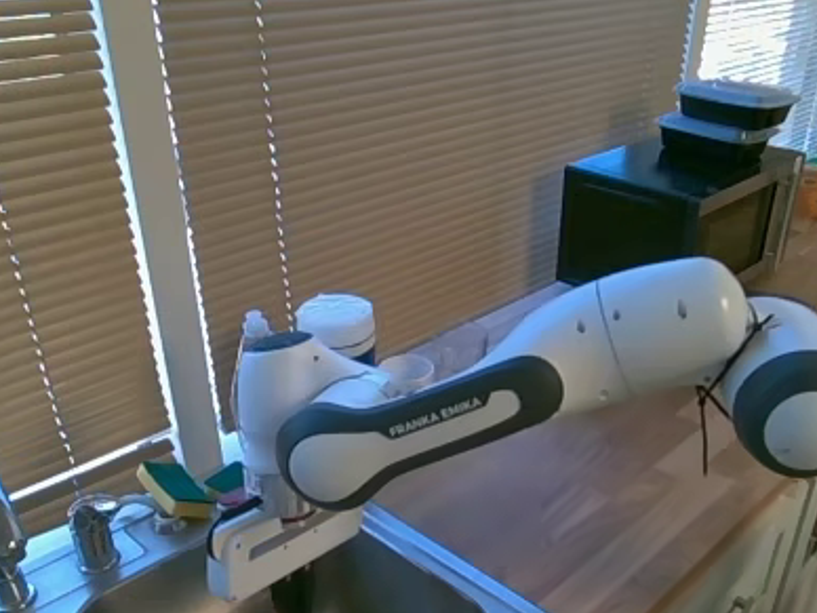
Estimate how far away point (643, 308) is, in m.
0.700
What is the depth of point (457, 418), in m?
0.710
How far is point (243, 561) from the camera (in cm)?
84.3
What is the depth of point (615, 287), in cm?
72.1
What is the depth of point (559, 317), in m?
0.724
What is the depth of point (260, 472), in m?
0.844
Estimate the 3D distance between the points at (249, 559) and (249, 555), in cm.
0.4
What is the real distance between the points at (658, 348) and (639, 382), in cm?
3.6
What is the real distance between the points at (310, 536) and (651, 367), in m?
0.410
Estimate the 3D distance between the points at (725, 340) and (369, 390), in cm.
31.6
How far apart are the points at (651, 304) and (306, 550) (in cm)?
44.9
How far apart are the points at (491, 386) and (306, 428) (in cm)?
16.4
